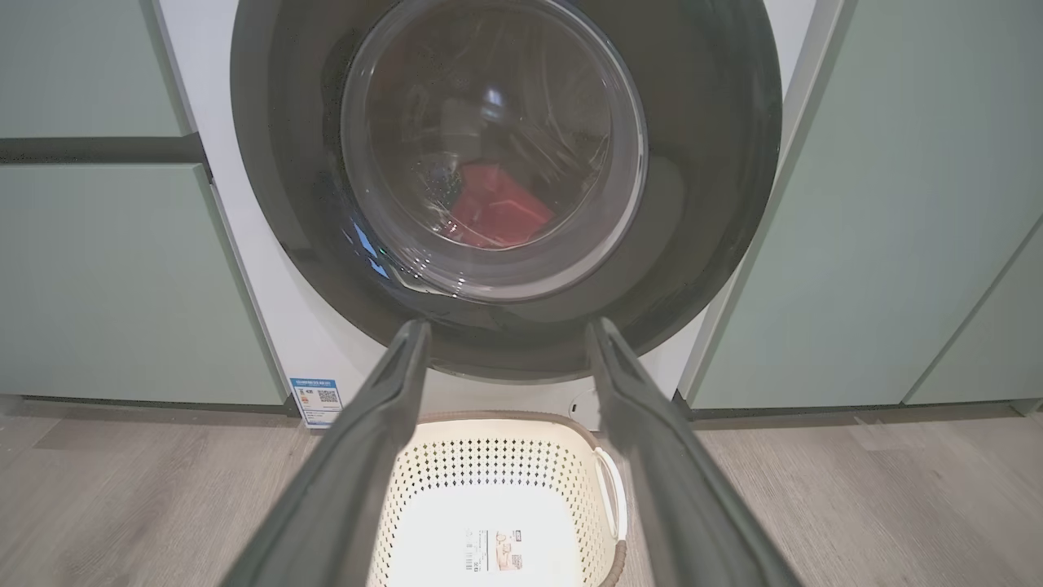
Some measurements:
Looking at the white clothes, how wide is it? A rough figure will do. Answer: I don't see any white clothes in this image.
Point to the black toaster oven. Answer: The camera can't see the black toaster oven from here.
